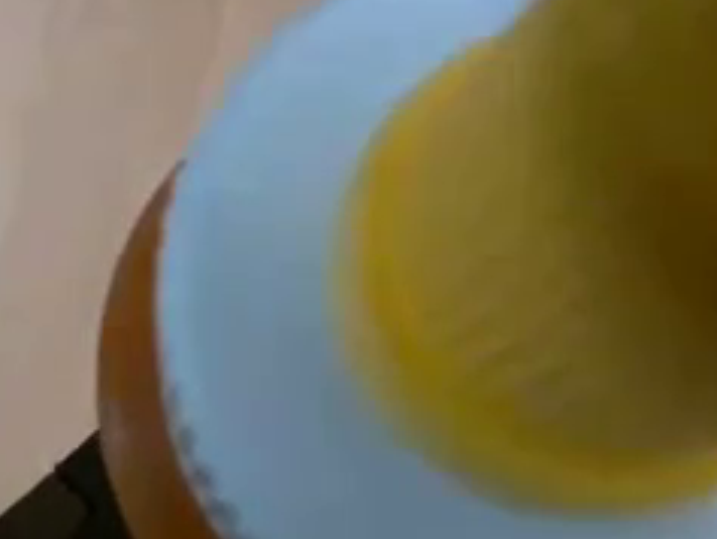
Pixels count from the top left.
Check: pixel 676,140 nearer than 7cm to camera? yes
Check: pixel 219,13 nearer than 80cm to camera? yes
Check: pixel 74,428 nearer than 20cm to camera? no
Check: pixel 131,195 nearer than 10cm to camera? no
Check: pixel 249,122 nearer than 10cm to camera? yes
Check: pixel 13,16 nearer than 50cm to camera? yes
